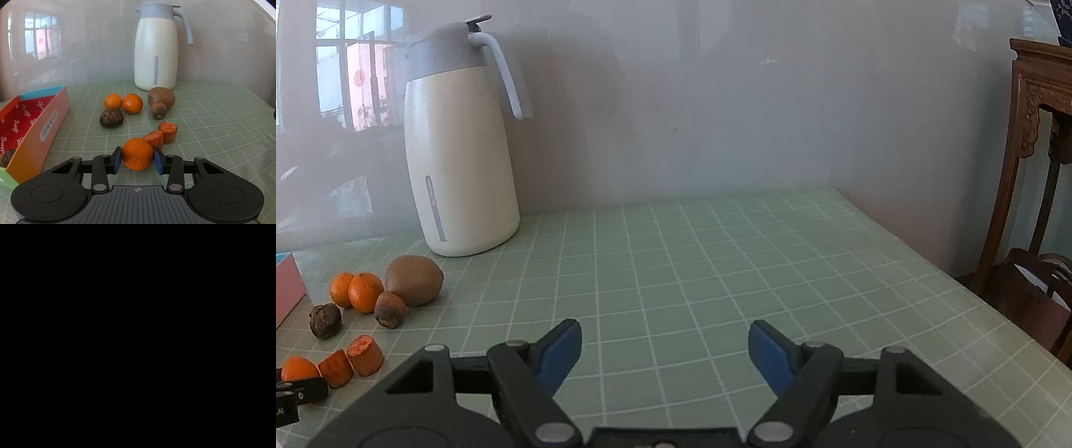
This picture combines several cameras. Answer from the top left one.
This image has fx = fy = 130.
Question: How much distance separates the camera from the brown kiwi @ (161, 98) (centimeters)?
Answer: 25.3 centimeters

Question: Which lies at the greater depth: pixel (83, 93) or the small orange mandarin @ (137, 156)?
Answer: pixel (83, 93)

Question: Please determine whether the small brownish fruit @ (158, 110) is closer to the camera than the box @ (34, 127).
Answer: no

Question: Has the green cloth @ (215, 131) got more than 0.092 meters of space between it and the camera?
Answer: yes

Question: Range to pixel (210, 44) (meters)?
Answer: 0.397 meters

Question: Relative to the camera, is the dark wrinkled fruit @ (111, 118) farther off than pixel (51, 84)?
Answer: no

